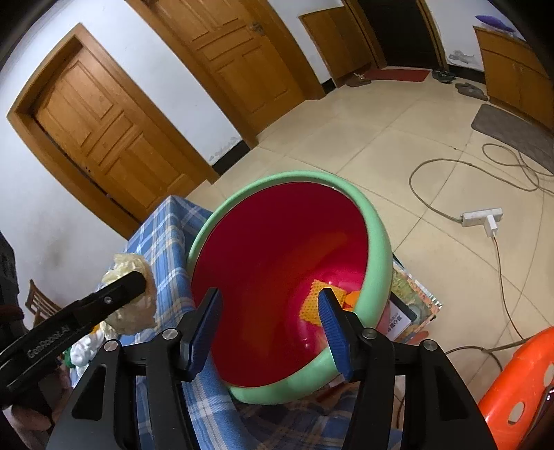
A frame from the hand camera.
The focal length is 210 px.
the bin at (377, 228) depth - 13.8 cm
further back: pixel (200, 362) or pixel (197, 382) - Pixel (197, 382)
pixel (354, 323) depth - 8.4 cm
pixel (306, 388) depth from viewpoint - 10.7 cm
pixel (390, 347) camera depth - 6.5 cm
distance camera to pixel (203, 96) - 133.0 cm
